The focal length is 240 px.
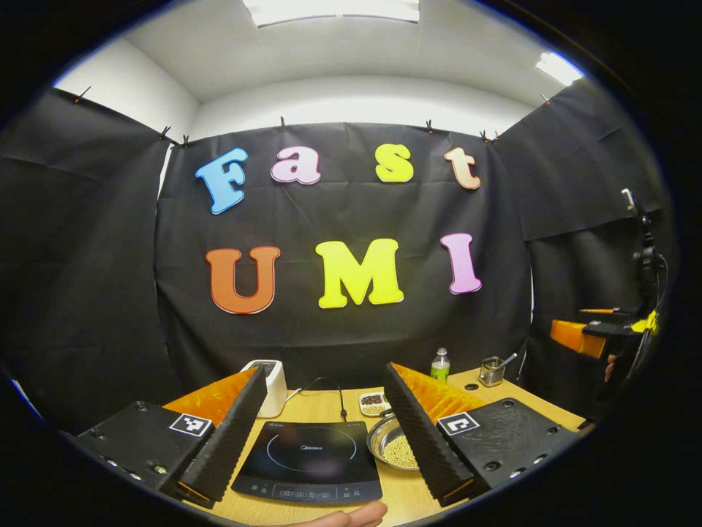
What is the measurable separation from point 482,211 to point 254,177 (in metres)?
1.029

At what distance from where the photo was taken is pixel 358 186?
951 millimetres

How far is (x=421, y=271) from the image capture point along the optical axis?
0.885 meters

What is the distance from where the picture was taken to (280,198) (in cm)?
90.3

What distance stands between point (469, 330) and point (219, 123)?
5.781ft

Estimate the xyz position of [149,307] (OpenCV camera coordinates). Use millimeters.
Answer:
(-787, 198, 650)

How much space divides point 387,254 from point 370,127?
750 mm

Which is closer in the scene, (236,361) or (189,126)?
(236,361)

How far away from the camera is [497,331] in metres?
0.849

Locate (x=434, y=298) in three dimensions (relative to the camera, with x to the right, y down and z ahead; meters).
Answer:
(0.329, 0.155, 0.863)

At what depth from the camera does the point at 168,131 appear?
799mm

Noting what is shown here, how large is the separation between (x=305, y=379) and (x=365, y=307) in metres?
0.396

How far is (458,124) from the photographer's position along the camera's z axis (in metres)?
1.123

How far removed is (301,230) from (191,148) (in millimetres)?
815

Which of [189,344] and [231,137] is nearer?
[189,344]

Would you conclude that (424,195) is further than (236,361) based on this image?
Yes

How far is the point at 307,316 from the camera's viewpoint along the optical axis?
832 mm

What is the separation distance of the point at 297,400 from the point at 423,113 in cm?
174.0

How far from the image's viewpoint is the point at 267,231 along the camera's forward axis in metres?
0.881

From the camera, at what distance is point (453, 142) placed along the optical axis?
1.021 m

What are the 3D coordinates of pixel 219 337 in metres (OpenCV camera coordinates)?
(-0.507, 0.326, 0.761)
